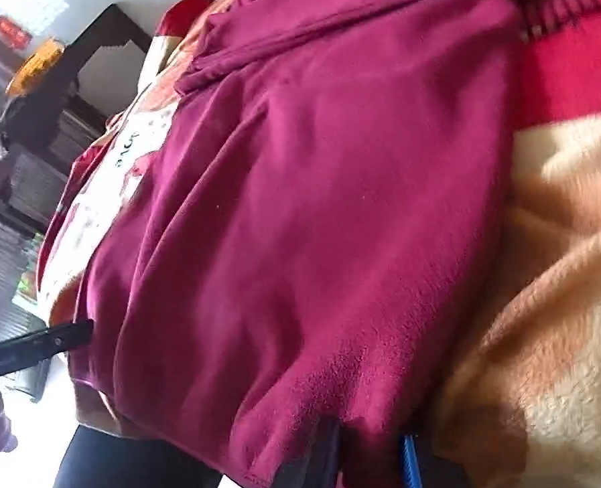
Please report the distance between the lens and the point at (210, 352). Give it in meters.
Around 0.195 m.
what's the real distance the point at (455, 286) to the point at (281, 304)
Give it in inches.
It's about 3.3 in.
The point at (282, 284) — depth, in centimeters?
Depth: 18.8 cm.
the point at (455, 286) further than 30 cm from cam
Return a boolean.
False
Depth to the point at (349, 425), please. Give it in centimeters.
The depth is 11.2 cm.
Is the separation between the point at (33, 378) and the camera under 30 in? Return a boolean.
False
